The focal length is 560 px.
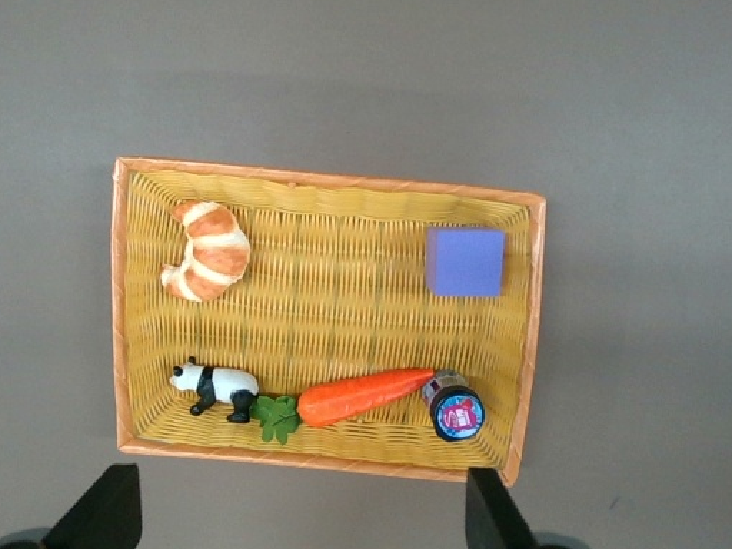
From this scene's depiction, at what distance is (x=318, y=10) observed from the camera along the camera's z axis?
543 millimetres

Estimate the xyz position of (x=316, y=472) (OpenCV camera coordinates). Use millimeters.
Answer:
(-55, 218, 601)

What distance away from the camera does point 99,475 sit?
0.590m

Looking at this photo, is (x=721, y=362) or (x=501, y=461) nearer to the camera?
(x=501, y=461)

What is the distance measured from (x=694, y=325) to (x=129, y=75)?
0.636m

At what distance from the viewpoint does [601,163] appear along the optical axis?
0.573 metres

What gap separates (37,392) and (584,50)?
2.189ft

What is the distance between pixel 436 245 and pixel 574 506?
1.136ft

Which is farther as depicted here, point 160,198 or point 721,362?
point 721,362

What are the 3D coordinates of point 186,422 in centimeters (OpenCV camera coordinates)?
(-18.4, 15.2, 55.4)

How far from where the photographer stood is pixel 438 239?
512mm

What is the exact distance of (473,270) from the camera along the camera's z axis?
513 mm

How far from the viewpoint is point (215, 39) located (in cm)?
54.2

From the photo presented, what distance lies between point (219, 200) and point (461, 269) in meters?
0.244

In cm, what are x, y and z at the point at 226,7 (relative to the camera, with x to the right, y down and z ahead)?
(-13.6, -26.0, 53.8)

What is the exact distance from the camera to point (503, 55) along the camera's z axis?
1.824 feet

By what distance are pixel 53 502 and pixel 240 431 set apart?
245mm

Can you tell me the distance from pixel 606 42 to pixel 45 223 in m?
0.594

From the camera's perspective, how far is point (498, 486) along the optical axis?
136mm

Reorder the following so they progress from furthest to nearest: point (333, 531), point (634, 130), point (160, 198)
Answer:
point (333, 531) > point (634, 130) > point (160, 198)

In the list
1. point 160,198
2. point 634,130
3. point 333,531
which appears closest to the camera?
point 160,198

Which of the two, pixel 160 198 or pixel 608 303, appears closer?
pixel 160 198

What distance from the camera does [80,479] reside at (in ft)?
1.936
